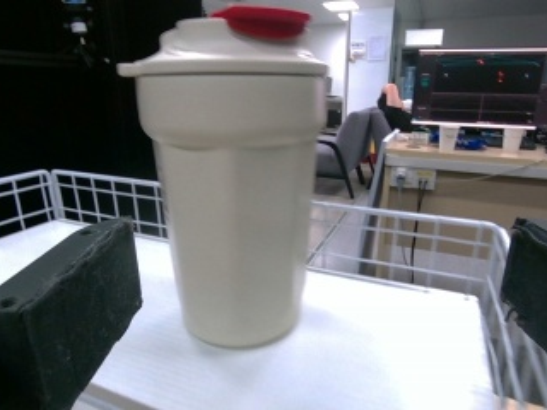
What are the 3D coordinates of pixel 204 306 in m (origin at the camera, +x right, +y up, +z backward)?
(-0.035, -0.051, -0.188)

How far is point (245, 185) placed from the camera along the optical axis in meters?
0.161

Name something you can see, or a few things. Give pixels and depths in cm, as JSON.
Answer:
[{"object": "tumbler", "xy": [236, 171], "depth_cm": 15.8}]

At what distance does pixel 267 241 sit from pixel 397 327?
96mm

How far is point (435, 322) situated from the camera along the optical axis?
212mm

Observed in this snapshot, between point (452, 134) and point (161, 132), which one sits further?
point (452, 134)

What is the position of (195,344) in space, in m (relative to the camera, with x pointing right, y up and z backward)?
(-0.041, -0.075, -0.200)

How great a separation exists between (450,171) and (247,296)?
139.7 cm

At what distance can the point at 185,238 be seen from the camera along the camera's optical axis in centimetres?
17.8

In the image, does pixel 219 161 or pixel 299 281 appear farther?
pixel 299 281

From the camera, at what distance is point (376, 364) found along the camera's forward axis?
181mm

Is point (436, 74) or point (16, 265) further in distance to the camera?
point (436, 74)

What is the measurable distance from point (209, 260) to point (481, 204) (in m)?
1.449

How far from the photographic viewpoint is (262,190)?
164 millimetres

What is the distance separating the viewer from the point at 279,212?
172mm

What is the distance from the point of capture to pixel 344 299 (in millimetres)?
235

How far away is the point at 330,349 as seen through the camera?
0.193 metres

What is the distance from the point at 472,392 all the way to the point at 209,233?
0.455 feet
